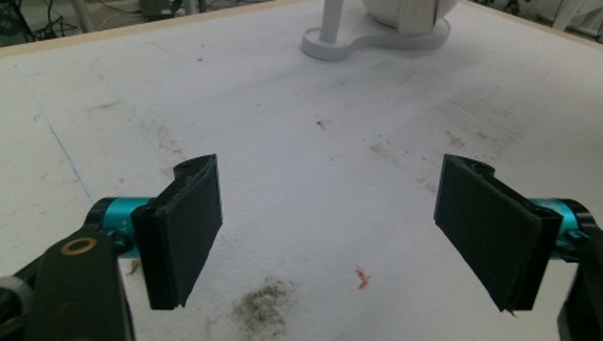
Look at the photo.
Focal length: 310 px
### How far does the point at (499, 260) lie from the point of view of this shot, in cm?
around 7.7 cm

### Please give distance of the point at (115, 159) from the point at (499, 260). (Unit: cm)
around 22.7 cm

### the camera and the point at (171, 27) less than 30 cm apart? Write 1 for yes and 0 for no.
0

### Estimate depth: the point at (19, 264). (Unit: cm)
around 15.5 cm

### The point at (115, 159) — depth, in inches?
around 8.4 in

